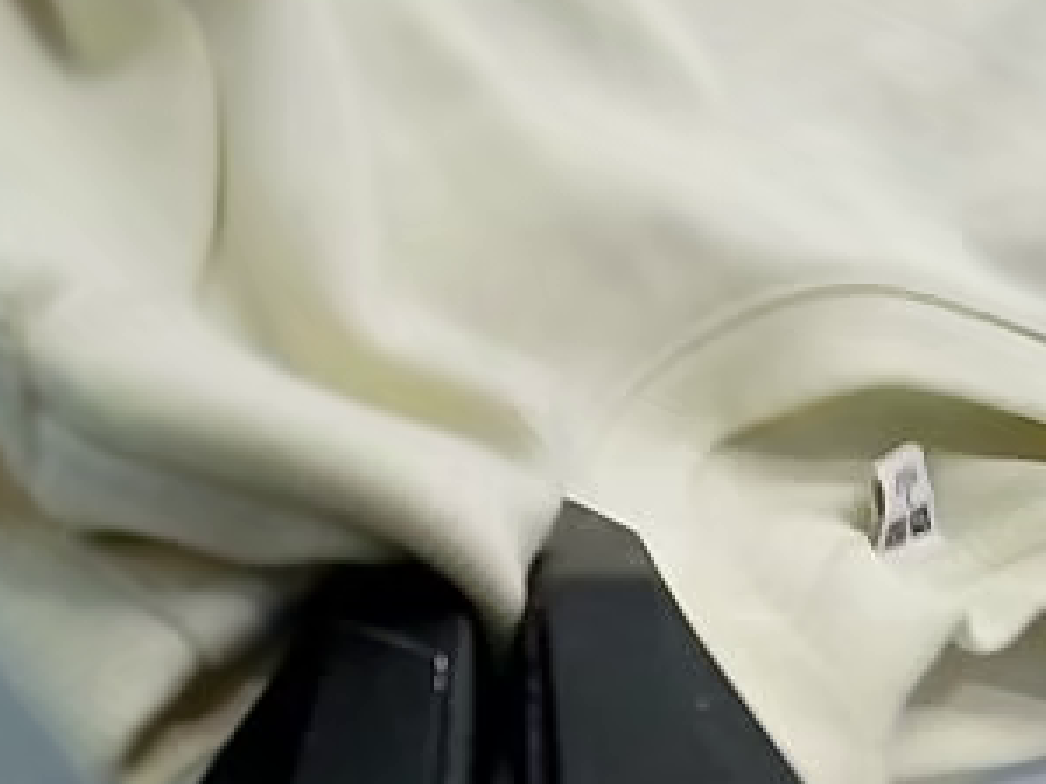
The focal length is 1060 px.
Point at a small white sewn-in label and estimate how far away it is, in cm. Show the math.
Location: (907, 519)
Edges: (903, 446), (908, 547)
Size in the image = √((908 - 903)² + (547 - 446)²) = 101 px
Physical size ≈ 1.5 cm
Depth = focal length × physical size / size in the image = 1060 × 1.5 / 101 = 15.7 cm
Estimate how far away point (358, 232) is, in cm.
11.3
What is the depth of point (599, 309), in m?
0.143
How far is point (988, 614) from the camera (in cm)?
15.6
